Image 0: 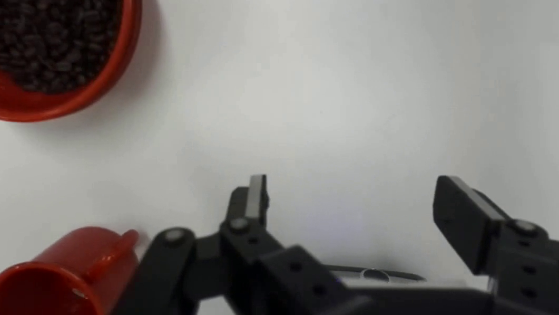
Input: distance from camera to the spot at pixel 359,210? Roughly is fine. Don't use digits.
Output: thirty-four centimetres
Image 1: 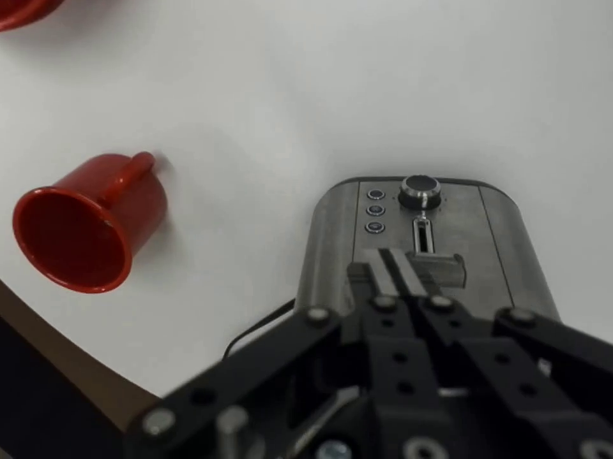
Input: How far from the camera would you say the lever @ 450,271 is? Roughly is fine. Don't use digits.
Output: twenty-six centimetres
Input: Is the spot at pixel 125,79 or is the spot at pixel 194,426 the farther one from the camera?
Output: the spot at pixel 125,79
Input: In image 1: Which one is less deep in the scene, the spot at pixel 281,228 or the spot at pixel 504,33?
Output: the spot at pixel 504,33
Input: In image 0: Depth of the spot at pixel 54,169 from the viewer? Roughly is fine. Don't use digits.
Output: thirty-five centimetres
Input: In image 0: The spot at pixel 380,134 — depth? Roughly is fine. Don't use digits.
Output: thirty-two centimetres
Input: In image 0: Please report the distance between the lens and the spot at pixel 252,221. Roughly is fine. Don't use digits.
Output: twelve centimetres
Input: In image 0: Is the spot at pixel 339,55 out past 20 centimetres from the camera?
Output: yes
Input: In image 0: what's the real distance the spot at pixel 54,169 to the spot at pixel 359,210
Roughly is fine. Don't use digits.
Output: twenty-eight centimetres
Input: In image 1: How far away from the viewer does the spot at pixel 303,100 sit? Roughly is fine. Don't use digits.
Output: thirty-four centimetres
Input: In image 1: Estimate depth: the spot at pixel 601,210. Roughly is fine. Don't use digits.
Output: thirty-four centimetres
